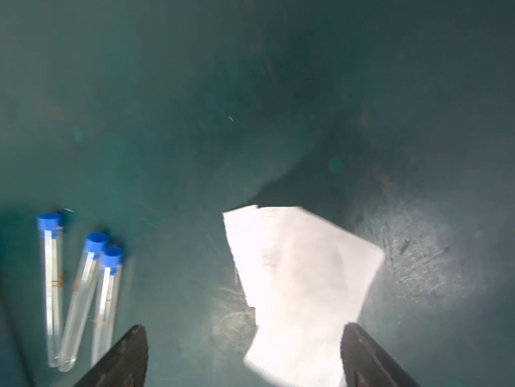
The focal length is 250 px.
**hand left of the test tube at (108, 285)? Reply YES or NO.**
NO

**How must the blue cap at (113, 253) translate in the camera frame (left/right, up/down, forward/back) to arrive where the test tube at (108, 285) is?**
Left: 1.4 cm; down: 3.3 cm; forward: 1.8 cm

